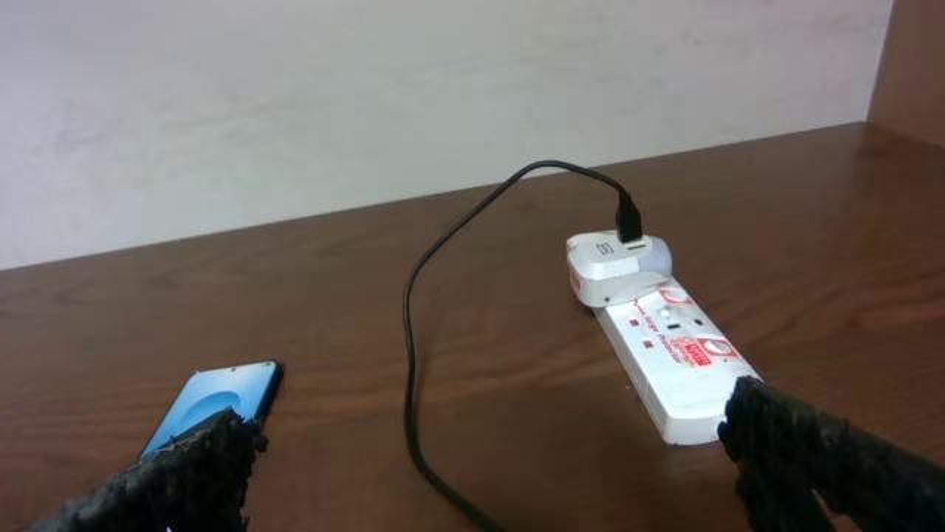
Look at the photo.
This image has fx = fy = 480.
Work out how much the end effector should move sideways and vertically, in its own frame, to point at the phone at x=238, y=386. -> Move 16.6 centimetres left and 15.1 centimetres down.
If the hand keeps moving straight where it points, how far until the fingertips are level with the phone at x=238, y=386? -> Roughly 20.2 centimetres ahead of the tips.
